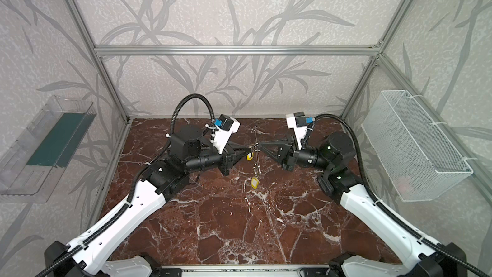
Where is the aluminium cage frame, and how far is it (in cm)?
(440, 122), 70.9 cm
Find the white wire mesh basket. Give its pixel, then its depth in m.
(417, 167), 0.789 m
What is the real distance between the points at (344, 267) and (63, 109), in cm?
102.5
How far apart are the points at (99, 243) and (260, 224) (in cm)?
60.7
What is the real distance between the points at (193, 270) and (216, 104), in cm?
78.1
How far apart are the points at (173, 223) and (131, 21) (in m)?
0.800
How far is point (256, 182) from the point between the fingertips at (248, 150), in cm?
9.5
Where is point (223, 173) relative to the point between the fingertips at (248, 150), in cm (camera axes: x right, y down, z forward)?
-7.0, 5.6, -6.4
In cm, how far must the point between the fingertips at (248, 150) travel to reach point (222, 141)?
11.1
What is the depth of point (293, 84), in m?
1.136
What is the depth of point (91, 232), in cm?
42.0
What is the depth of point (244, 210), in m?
0.909
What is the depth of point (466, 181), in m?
0.637
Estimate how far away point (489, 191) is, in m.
0.571
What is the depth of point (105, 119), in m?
1.095
